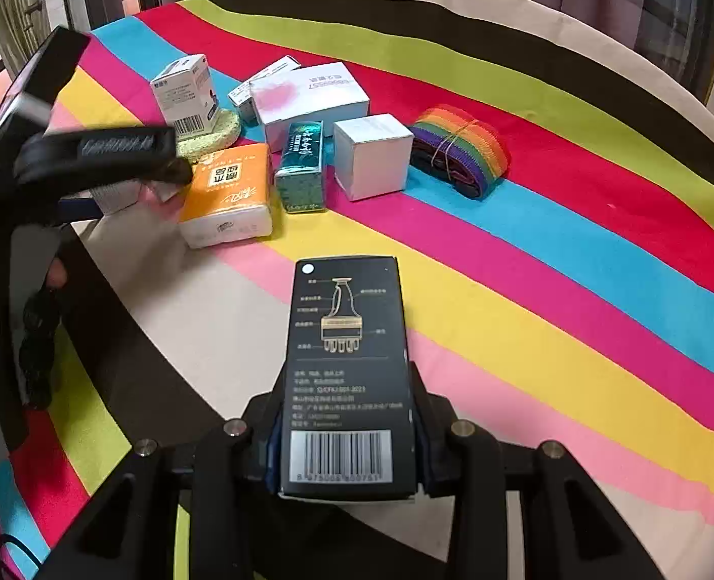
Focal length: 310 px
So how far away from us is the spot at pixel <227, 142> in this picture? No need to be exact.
~21 centimetres
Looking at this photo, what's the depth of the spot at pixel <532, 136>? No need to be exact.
~19 centimetres
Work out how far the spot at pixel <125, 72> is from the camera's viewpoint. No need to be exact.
~20 centimetres
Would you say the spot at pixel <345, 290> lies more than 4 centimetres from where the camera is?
yes
